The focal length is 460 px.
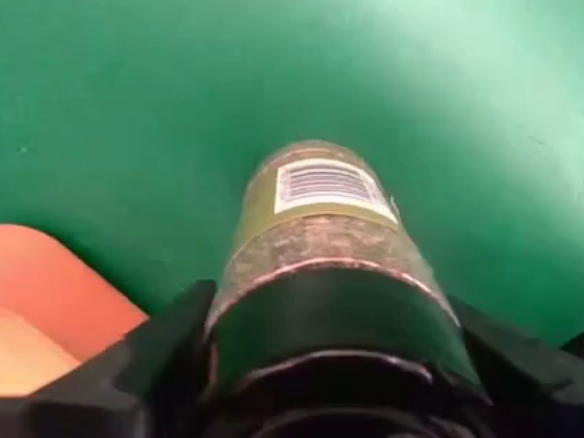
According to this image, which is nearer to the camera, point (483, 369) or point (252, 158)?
point (483, 369)

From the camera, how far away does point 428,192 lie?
0.154m

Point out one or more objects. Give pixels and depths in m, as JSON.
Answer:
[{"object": "spice jar", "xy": [325, 248], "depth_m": 0.077}]

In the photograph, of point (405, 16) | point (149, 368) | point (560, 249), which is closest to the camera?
point (149, 368)

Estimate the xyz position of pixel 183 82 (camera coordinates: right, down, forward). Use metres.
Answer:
(-0.034, -0.043, 0.143)

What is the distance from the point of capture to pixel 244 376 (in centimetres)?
5.7

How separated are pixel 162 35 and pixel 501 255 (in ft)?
0.440

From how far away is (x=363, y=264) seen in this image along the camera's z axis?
0.243ft

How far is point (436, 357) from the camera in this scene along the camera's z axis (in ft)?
0.196

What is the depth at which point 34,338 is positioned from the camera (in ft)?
0.368

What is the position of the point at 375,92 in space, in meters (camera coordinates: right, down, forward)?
(0.025, -0.039, 0.142)

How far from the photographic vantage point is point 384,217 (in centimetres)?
9.6

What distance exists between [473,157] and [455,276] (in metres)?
0.044

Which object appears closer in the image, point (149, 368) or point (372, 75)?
point (149, 368)

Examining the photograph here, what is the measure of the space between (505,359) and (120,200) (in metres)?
0.132

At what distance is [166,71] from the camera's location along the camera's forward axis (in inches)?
5.56

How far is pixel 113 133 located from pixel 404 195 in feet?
0.327

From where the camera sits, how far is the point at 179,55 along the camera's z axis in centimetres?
13.9
